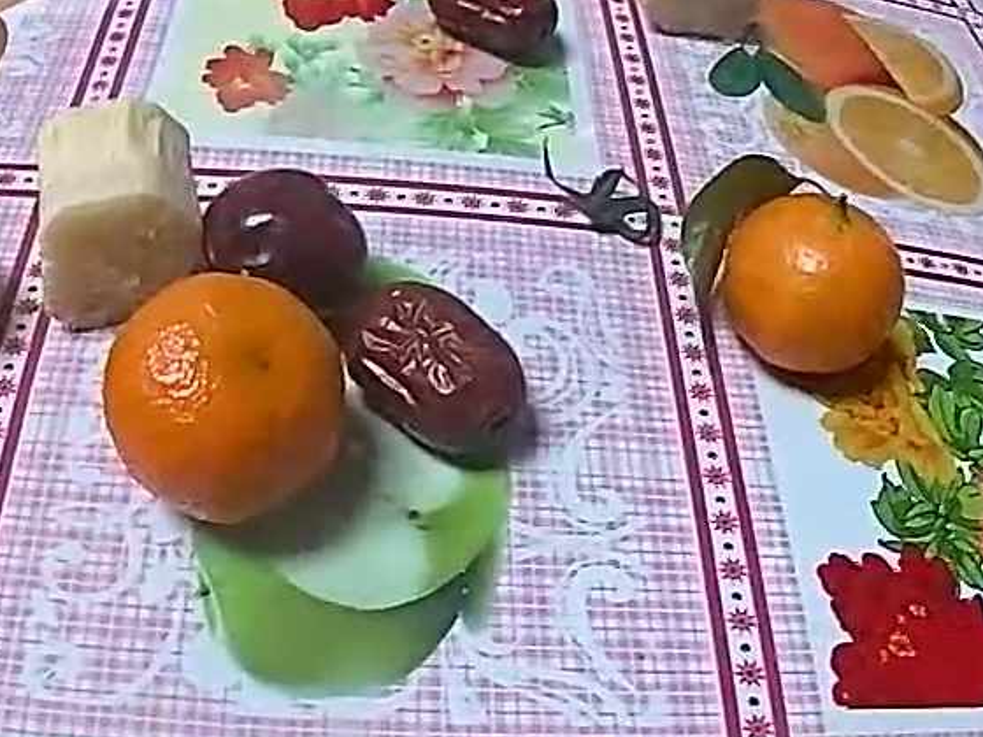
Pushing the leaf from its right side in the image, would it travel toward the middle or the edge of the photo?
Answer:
the middle
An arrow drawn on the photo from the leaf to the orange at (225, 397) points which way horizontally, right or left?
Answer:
left
